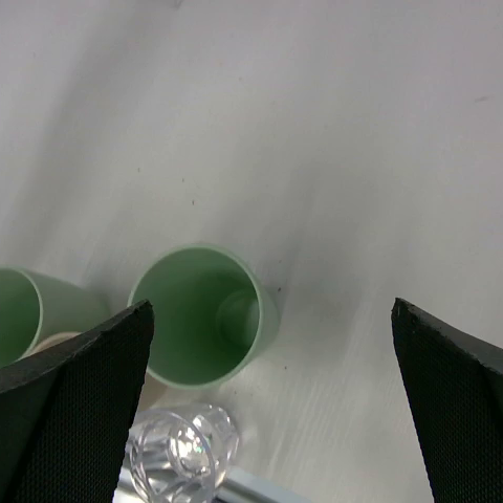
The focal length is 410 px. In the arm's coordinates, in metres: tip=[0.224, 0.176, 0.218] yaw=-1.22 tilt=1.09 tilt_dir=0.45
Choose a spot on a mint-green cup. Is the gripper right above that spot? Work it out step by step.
Mint-green cup: pixel (216, 314)
Where the gripper would land: (320, 326)
Error right in the picture ≈ -0.093 m
Error up in the picture ≈ 0.012 m
Picture right, in the arm's axes = (cos(yaw), sin(yaw)) = (cos(-1.22), sin(-1.22)) = (0.344, -0.939)
Picture up, in the arm's axes = (-sin(yaw), cos(yaw)) = (0.939, 0.344)
Move = error right × picture right + error up × picture up = -0.093 × (0.344, -0.939) + 0.012 × (0.939, 0.344) = (-0.021, 0.091) m
New position = tip + move = (0.224, 0.176) + (-0.021, 0.091) = (0.203, 0.267) m
Length of the move = √((-0.021)² + 0.091²) = 0.093 m
Lined up (within 0.02 m)? 0.093 ≥ 0.02, so no
